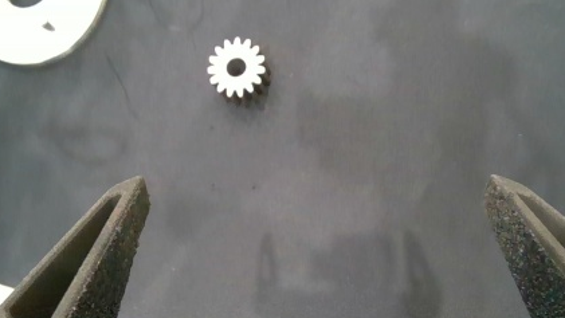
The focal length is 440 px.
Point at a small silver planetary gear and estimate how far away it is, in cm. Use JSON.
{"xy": [238, 70], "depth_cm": 31.8}
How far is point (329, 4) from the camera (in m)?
0.324
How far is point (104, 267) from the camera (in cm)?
9.6
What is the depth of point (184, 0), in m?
0.342
